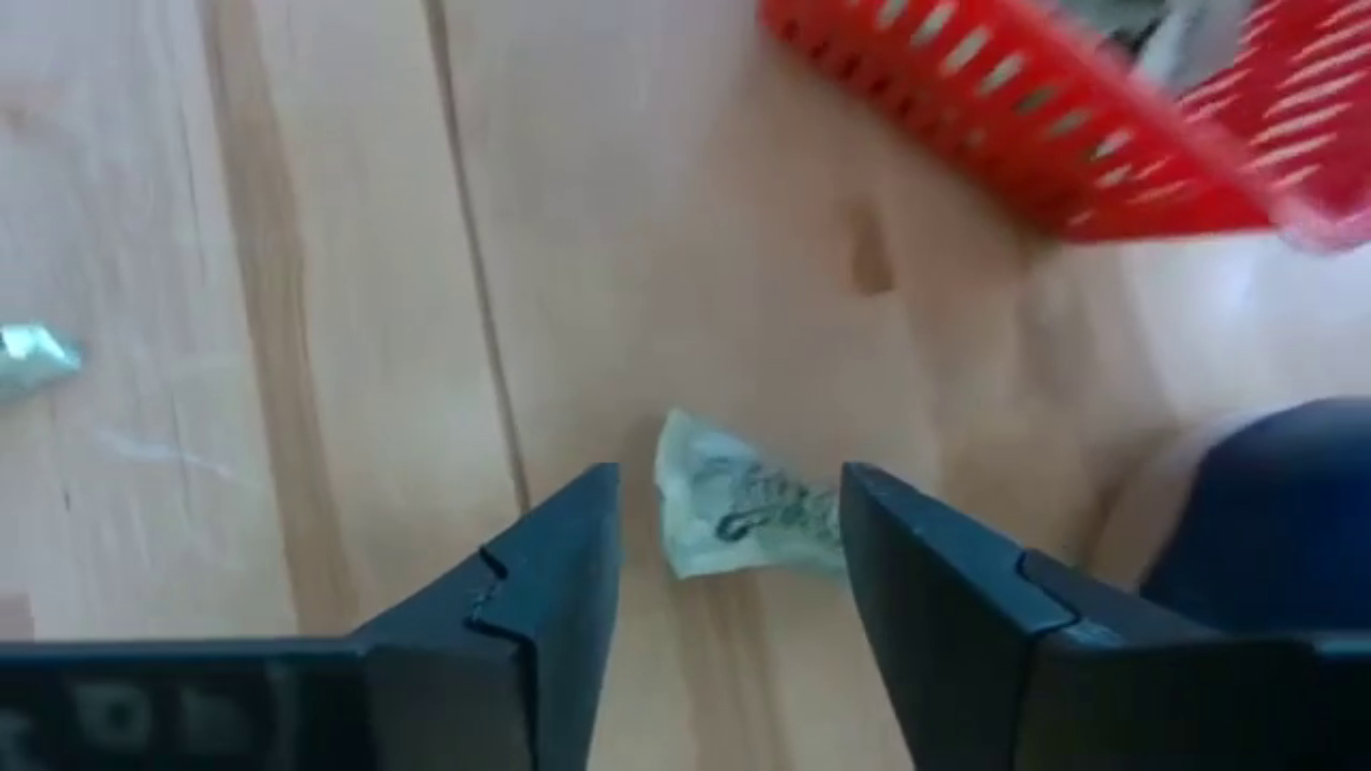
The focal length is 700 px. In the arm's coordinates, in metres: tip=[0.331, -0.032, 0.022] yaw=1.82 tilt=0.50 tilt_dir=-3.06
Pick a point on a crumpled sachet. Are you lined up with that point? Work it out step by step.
Crumpled sachet: pixel (742, 521)
Spot straight below the gripper: (724, 495)
Error right in the image: about 0.003 m
Error up in the image: about -0.005 m
Image right, in the arm's axes = (cos(yaw), sin(yaw)) = (cos(1.82), sin(1.82)) = (-0.247, 0.969)
Image up, in the arm's axes = (-sin(yaw), cos(yaw)) = (-0.969, -0.247)
Move = error right * image right + error up * image up = 0.003 * (-0.247, 0.969) + (-0.005) * (-0.969, -0.247) = (0.004, 0.004) m
Target = tip + move = (0.331, -0.032) + (0.004, 0.004) = (0.335, -0.028) m
Distance to move = sqrt(0.004^2 + 0.004^2) = 0.006 m
Lined up (within 0.02 m)? 0.006 < 0.02, so yes
